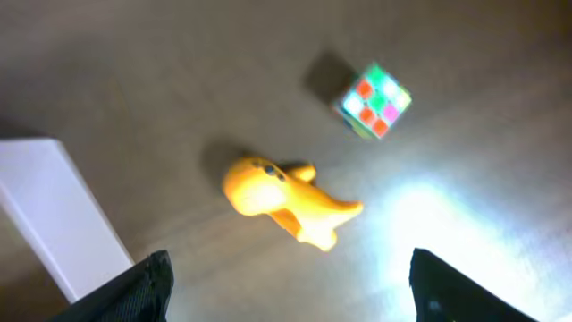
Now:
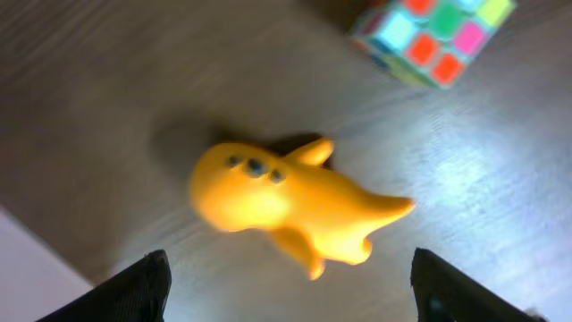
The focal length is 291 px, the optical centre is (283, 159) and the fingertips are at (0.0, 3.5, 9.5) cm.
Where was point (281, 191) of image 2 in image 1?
[284, 188]
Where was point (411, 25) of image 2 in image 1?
[360, 102]
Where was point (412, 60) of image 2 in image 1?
[362, 121]
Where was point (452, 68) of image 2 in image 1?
[383, 128]
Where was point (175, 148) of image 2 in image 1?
[214, 160]
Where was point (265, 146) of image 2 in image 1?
[275, 163]
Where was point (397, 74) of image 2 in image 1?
[356, 131]
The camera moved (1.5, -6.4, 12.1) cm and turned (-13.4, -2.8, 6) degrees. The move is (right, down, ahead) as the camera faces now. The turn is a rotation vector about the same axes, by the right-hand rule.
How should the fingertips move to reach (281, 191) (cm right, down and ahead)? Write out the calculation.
In image 1: (284, 188)
Lens distortion: small
With the camera's turn undone = (284, 188) rotated by (13.4, 2.8, -6) degrees = (298, 119)
Disparity in y = 119 - 191 = -72 px
Pixels from centre = 119 - 159 = -40 px
Depth = (focal length · move down - pixels from centre · move ahead) / disparity = (291 · (-6.4) - (-40) · 12.1) / (-72) = (-1862.4 - (-484)) / (-72) = -1378.4 / (-72) = 19.1 cm
Right of the camera = (x - centre x) · depth / focal length = (281 - 283) · 19.1 / 291 = -0.1 cm
Down from the camera = (y - centre y) · depth / focal length = (191 - 159) · 19.1 / 291 = 2.1 cm
Offset = (right, down, depth) - fingertips = (-0.1, 2.1, 19.1) - (0.0, 3.5, 9.5) = (-0.1, -1.4, 9.6) cm
Between the fingers? no
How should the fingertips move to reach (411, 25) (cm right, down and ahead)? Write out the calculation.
In image 1: (360, 102)
Lens distortion: small
With the camera's turn undone = (360, 102) rotated by (13.4, 2.8, -6) degrees = (372, 15)
Disparity in x = 372 - 411 = -39 px
Pixels from centre = 372 - 283 = 89 px
Depth = (focal length · move right - pixels from centre · move ahead) / disparity = (291 · 1.5 - 89 · 12.1) / (-39) = (436.5 - 1076.9) / (-39) = -640.4 / (-39) = 16.4 cm
Right of the camera ≈ 7.4 cm
Down from the camera ≈ -7.7 cm
Offset = (right, down, depth) - fingertips = (7.4, -7.7, 16.4) - (0.0, 3.5, 9.5) = (7.4, -11.2, 6.9) cm
Between the fingers? no
